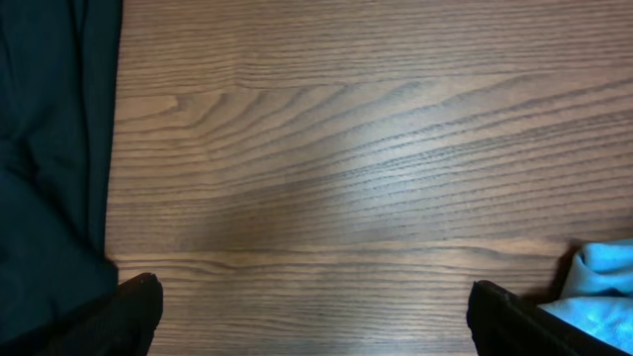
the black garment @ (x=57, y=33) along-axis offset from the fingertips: 0.197 m
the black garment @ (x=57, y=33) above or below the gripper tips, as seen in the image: Above
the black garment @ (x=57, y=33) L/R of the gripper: Left
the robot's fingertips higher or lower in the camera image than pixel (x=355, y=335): Higher
